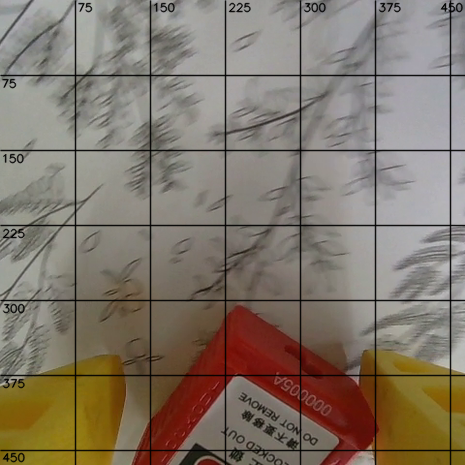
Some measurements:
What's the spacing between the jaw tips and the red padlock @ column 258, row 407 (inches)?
0.5 in
